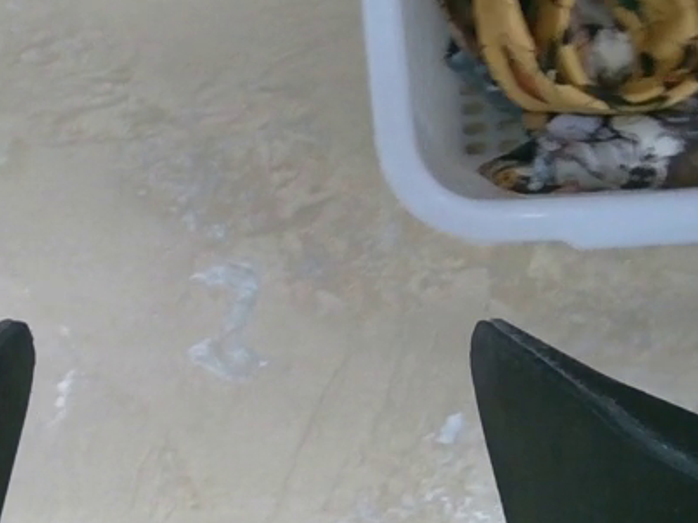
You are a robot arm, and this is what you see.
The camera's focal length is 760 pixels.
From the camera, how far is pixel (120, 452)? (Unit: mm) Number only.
358
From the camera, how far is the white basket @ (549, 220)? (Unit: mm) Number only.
261
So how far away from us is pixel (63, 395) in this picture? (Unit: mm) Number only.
359
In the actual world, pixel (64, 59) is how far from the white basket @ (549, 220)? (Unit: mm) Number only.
252
